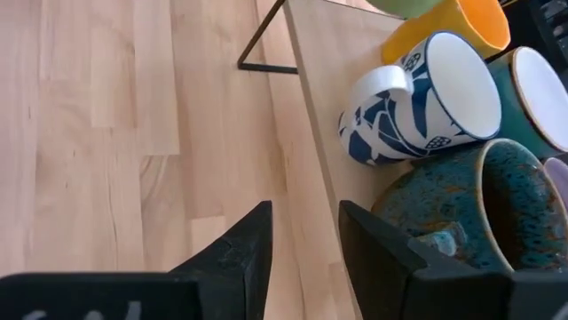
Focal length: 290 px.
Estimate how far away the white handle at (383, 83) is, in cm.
19.2
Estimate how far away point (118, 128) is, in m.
0.33
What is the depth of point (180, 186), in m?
0.34
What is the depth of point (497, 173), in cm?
22.2
